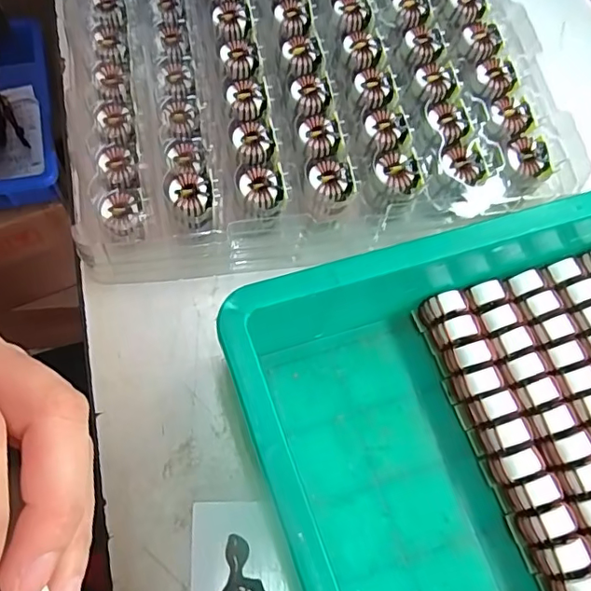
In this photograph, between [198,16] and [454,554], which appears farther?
[198,16]

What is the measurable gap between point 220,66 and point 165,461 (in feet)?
0.799

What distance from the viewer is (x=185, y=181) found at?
11.71 inches

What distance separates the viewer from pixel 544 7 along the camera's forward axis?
0.453m

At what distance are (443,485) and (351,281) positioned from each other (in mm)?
131

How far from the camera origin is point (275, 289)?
0.245 metres

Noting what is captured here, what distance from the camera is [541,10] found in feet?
1.477

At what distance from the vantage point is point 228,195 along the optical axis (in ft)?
0.987

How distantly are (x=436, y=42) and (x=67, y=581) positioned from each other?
36.4 cm

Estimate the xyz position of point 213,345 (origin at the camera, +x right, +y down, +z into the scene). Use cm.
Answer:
(-4.9, 2.9, 31.2)

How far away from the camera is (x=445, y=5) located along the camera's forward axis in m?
0.374

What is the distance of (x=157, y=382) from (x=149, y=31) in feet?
0.763

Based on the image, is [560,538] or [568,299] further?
[568,299]

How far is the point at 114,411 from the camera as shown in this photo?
29.3 cm

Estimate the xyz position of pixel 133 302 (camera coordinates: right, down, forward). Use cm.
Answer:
(-9.8, 0.4, 31.5)

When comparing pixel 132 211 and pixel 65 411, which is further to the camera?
pixel 132 211

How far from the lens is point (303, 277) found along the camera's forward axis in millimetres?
249

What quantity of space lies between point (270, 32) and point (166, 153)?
0.110 m

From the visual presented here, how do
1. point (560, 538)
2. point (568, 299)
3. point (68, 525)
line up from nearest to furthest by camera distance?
point (68, 525) < point (560, 538) < point (568, 299)

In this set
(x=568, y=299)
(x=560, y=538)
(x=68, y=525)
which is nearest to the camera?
(x=68, y=525)

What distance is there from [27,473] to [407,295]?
0.217 meters

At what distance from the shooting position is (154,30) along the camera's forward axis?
34.8 cm

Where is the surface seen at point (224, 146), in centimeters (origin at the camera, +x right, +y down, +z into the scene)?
(-4.3, -9.0, 31.6)
